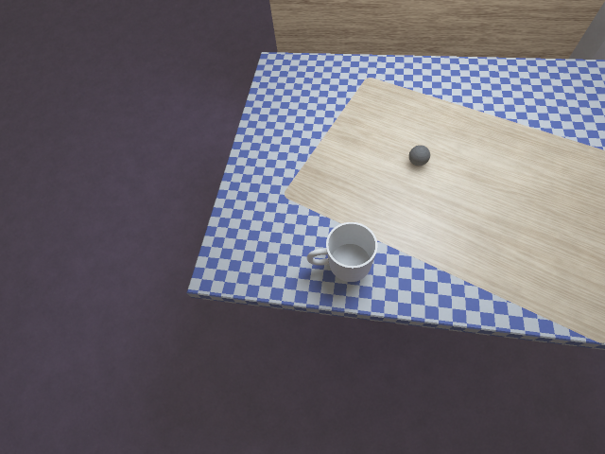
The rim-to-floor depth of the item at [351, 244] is 3 inches.
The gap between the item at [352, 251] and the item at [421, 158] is 8 inches.
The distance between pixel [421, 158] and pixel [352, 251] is 9 inches.
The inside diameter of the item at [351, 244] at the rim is 3 inches.
